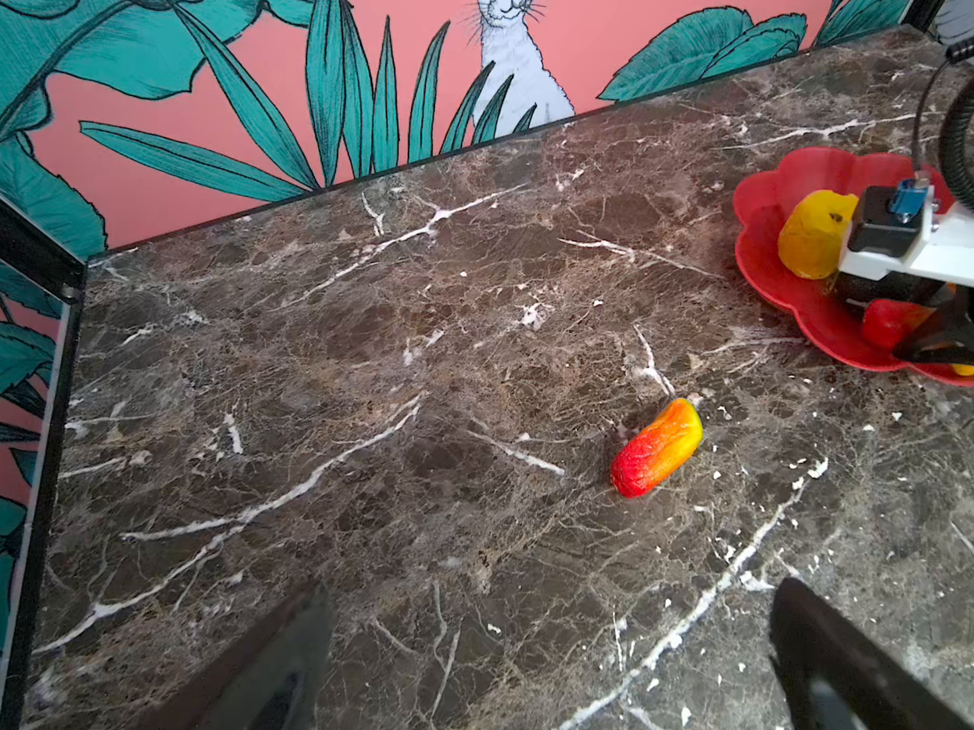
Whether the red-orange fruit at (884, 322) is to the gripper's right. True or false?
True.
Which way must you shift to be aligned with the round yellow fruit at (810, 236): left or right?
Right.
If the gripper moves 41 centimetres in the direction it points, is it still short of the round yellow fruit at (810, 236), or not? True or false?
False.
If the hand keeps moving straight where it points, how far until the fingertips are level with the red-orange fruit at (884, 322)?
25.0 centimetres.
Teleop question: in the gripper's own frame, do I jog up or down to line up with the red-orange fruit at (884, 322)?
Down.
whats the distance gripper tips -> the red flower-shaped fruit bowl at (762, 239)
42.8 centimetres.
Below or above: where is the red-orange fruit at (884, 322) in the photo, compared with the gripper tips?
Above.
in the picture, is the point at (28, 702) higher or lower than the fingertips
Lower.
